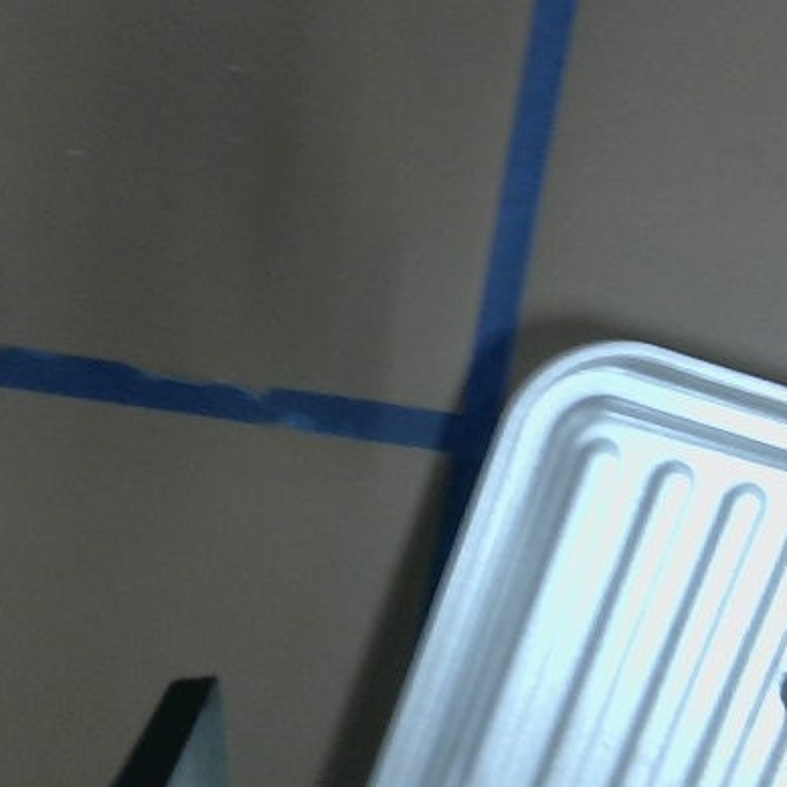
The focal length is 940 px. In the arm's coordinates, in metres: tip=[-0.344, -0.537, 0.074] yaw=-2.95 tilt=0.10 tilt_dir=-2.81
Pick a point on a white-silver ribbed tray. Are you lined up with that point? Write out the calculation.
White-silver ribbed tray: pixel (686, 527)
Going straight down, the gripper lands at: (458, 576)
Error right in the image ~ 0.058 m
Error up in the image ~ 0.007 m
Image right, in the arm's axes = (cos(yaw), sin(yaw)) = (cos(-2.95), sin(-2.95)) = (-0.982, -0.190)
Image up, in the arm's axes = (-sin(yaw), cos(yaw)) = (0.190, -0.982)
Move = error right * image right + error up * image up = 0.058 * (-0.982, -0.190) + 0.007 * (0.190, -0.982) = (-0.056, -0.018) m
Goal = tip + move = (-0.344, -0.537) + (-0.056, -0.018) = (-0.400, -0.555) m
Distance to move = sqrt((-0.056)**2 + (-0.018)**2) = 0.059 m
Lined up (within 0.02 m)? 0.059 >= 0.02, so no
